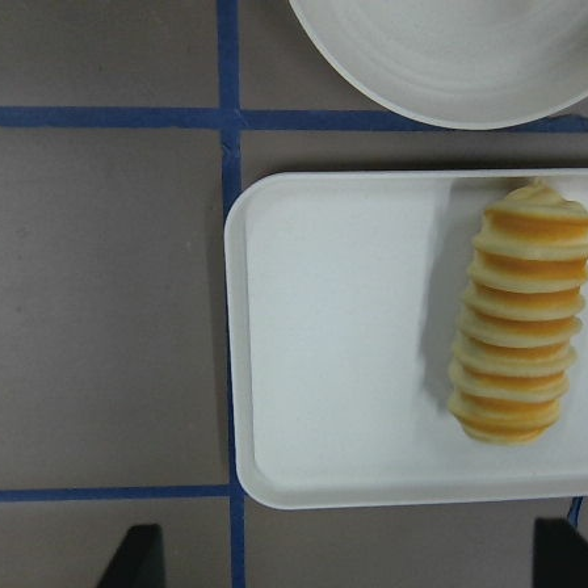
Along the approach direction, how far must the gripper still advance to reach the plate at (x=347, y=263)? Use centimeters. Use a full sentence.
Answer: In the gripper's forward direction, the gap from the tips to the plate at (x=347, y=263) measures 19.1 centimeters.
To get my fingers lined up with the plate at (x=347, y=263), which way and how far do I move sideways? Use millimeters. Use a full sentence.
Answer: The arm's lateral step to align the jaws with the plate at (x=347, y=263) is 14 millimeters to the right.
